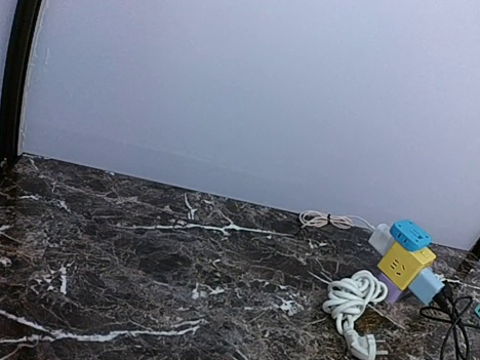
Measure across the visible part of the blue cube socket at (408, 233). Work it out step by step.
Physical size: about 5.8 cm
Endpoints: (395, 222), (424, 247)
Apparent size = sqrt((424 - 395)^2 + (247 - 222)^2) = 38 px
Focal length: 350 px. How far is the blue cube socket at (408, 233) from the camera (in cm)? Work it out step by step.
Distance from the camera = focal length * physical size / apparent size = 350 * 5.8 / 38 = 53.4 cm
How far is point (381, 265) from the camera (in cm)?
54.0
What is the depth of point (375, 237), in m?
0.573
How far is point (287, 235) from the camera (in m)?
0.580
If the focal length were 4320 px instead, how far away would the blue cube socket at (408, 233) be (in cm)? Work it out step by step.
Distance from the camera = focal length * physical size / apparent size = 4320 * 5.8 / 38 = 659.4 cm
